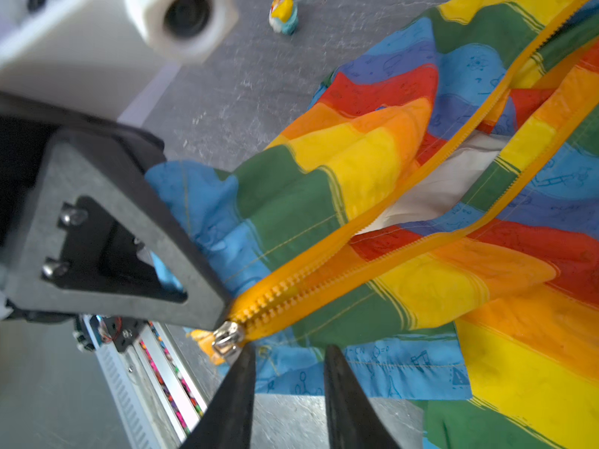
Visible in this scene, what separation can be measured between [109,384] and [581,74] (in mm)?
696

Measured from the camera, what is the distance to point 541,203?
0.239 metres

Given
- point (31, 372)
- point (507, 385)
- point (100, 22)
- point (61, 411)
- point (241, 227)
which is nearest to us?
point (100, 22)

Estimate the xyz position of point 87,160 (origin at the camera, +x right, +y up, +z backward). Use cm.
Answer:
(-6.6, 1.9, -7.5)

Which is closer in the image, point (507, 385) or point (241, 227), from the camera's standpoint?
point (241, 227)

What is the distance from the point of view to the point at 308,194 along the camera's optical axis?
119 mm

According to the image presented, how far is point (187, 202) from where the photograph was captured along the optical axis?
0.097 meters

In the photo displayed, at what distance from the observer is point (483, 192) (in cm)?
25.4

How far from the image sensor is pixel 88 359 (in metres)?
0.428

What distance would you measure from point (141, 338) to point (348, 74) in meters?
0.481

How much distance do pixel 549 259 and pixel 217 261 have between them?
285 mm

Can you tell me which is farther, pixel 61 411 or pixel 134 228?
pixel 61 411

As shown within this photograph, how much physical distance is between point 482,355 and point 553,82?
26.3 cm

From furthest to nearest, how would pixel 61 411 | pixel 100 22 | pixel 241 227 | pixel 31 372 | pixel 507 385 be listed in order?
pixel 31 372
pixel 61 411
pixel 507 385
pixel 241 227
pixel 100 22

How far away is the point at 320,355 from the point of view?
11.7 centimetres

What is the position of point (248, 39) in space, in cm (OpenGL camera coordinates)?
(-10.2, 34.4, -48.5)

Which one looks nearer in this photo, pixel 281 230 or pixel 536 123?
pixel 281 230

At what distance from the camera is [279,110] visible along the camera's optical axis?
0.411 metres

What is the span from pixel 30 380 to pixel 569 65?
3.002 feet

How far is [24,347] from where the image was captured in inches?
19.67

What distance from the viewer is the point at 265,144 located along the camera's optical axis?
405mm

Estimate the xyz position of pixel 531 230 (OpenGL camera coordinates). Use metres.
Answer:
(0.210, -0.005, -0.239)

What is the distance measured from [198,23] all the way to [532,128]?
0.309 metres
